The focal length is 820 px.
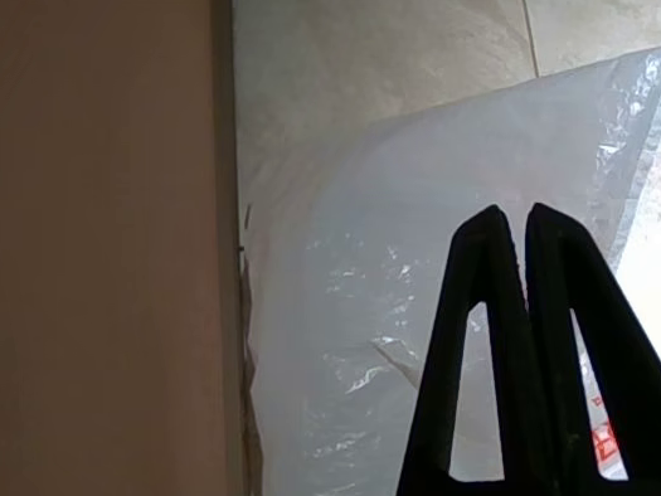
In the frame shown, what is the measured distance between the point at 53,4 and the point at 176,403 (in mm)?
231

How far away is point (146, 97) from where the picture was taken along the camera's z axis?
21.53 inches

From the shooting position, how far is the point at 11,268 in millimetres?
329

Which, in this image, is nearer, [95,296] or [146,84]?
[95,296]

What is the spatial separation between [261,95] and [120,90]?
35.9 centimetres

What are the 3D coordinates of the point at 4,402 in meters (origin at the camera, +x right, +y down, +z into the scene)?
(-0.115, 0.055, 0.309)

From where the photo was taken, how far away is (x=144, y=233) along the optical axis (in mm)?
496

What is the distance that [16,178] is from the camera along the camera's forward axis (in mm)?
346

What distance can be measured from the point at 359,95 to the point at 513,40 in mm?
171

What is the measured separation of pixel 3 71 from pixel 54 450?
15.1cm

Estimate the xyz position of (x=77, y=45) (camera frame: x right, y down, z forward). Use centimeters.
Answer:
(-12.4, -10.0, 43.5)

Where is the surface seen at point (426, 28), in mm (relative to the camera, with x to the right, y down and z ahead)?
(99, -227, 861)

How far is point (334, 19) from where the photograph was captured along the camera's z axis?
2.871 ft

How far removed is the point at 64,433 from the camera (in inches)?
13.83

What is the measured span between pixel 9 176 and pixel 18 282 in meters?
0.041

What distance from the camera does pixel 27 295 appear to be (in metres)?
0.337

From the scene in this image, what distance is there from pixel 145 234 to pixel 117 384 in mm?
113

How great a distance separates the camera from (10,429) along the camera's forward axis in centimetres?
31.0

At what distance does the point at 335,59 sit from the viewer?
0.854 metres
